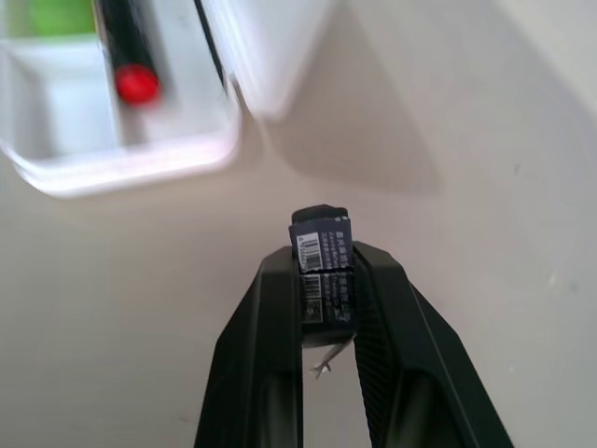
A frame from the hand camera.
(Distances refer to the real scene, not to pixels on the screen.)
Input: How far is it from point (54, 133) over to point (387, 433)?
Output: 0.166 m
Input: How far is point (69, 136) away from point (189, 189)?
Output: 0.056 m
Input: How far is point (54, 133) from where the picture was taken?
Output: 0.155 m
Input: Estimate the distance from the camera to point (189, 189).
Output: 0.156 m
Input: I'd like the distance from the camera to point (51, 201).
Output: 0.148 m
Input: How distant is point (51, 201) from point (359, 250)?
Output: 0.129 m
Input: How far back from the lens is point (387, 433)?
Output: 0.066 m
